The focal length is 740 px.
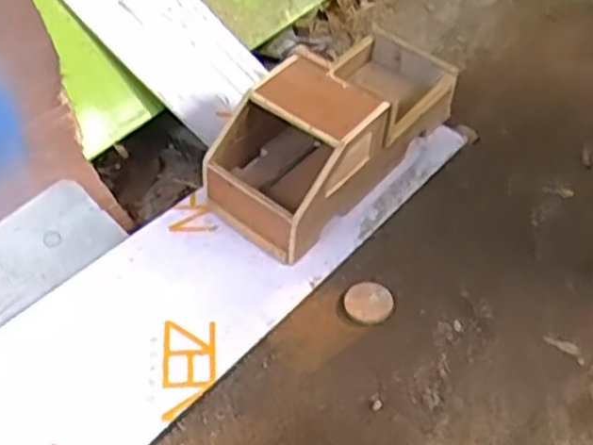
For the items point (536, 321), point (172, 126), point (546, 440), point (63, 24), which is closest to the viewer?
point (546, 440)

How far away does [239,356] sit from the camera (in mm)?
909

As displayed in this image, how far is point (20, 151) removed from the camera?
99.4 cm

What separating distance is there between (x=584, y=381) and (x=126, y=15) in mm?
799

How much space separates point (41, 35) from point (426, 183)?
591 mm

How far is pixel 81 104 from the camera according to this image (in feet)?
3.484

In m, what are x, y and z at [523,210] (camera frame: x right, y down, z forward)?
(0.328, -0.017, 1.064)

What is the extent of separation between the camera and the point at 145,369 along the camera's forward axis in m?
0.876

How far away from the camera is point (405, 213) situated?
107.5 cm

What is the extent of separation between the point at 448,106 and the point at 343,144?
0.304 meters

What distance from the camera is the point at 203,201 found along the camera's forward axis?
41.43 inches

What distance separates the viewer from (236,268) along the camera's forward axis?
99.3cm

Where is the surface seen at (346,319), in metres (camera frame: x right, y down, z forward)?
(0.064, 0.124, 0.949)

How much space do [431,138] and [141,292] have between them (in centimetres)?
51.5

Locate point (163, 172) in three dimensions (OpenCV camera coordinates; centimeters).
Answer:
(-20.5, -7.8, 114.9)

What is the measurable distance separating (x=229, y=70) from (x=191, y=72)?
0.202 ft

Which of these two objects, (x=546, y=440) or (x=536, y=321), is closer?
(x=546, y=440)

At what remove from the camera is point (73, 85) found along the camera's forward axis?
105.7 centimetres

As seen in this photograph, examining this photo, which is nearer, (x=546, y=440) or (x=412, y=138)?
(x=546, y=440)

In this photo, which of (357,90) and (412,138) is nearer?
(357,90)

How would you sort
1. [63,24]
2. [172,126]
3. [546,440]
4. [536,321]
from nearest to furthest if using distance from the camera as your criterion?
[546,440] < [536,321] < [63,24] < [172,126]

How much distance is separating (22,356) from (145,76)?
44.5 cm

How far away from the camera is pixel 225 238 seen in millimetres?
1020
